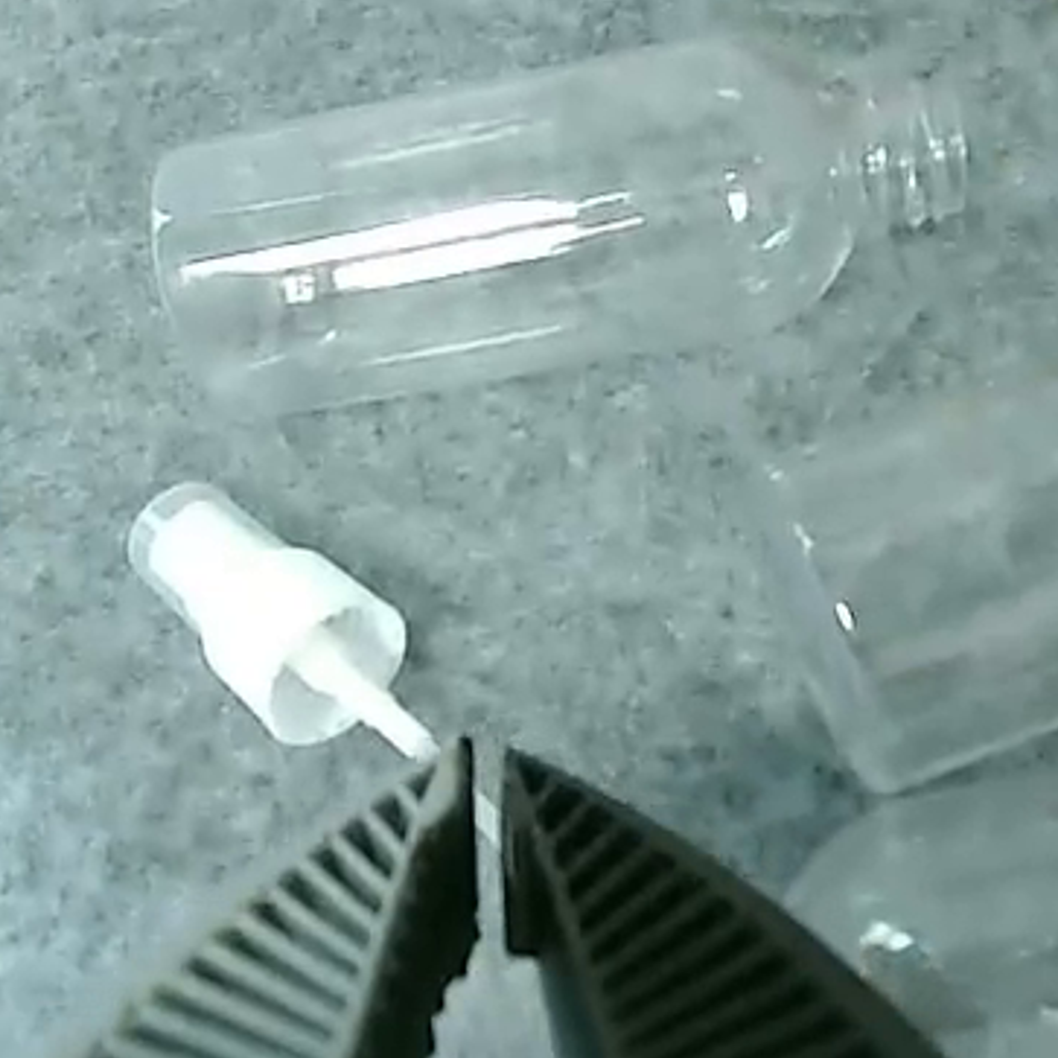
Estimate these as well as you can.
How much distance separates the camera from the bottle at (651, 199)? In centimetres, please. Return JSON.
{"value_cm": 19.9}

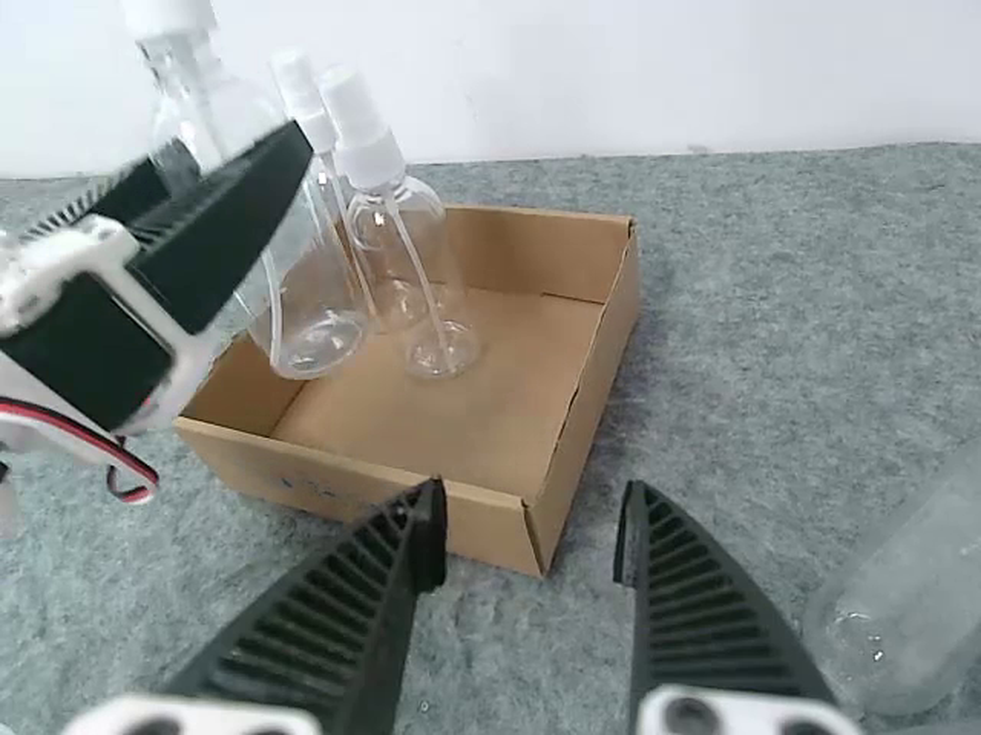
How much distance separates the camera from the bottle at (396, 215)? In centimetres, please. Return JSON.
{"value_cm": 28.9}

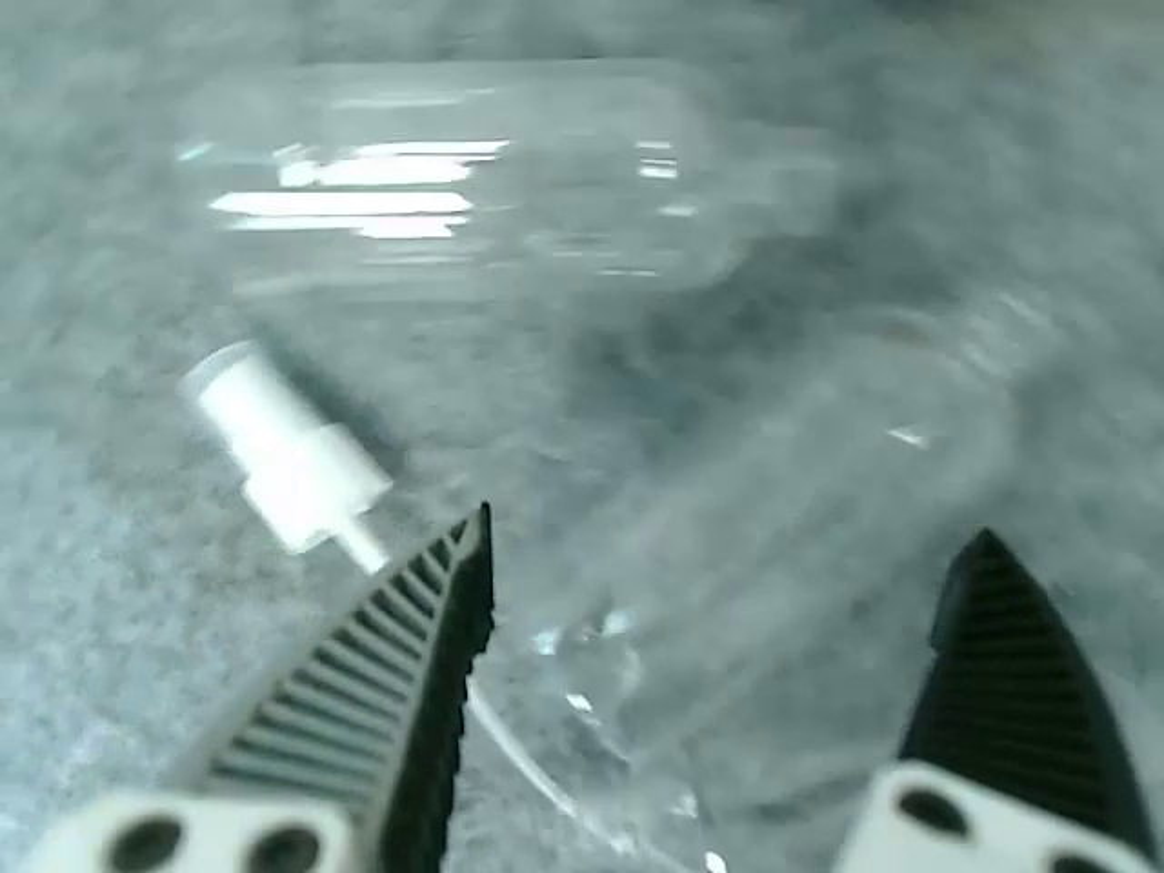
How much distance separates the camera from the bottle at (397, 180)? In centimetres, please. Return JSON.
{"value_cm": 17.6}

